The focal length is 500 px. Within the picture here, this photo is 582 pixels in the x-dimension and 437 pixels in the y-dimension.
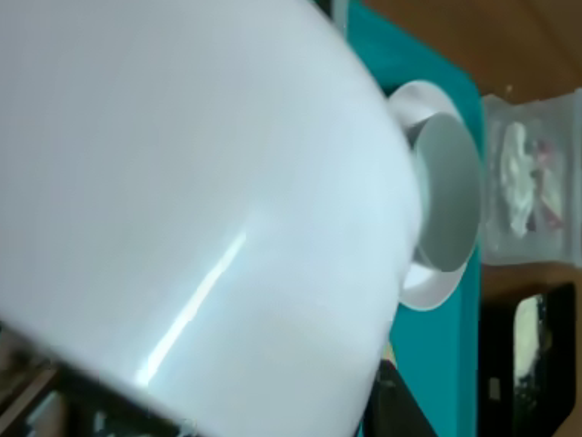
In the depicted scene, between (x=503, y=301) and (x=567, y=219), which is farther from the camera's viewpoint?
(x=503, y=301)

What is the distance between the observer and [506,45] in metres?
0.596

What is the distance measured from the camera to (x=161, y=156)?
0.068 meters

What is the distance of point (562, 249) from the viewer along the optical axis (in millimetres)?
471

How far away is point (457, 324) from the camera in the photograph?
1.595 ft

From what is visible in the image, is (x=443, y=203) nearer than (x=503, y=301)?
Yes

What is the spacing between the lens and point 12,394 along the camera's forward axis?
0.201m

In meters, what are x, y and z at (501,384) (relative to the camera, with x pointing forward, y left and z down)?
(0.508, -0.224, 0.176)

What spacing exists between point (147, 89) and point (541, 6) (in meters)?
0.754

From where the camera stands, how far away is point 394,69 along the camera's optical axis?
0.395 metres

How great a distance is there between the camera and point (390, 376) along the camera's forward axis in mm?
83

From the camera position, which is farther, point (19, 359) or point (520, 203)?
point (520, 203)

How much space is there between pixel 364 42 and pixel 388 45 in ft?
0.102

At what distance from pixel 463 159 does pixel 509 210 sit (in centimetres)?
19.1

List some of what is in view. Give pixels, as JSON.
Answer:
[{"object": "bowl", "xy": [132, 159]}]

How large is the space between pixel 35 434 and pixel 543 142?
1.637 feet

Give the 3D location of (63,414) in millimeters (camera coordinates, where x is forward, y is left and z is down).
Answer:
(215, 92, 80)

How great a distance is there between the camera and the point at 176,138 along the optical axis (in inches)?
2.73
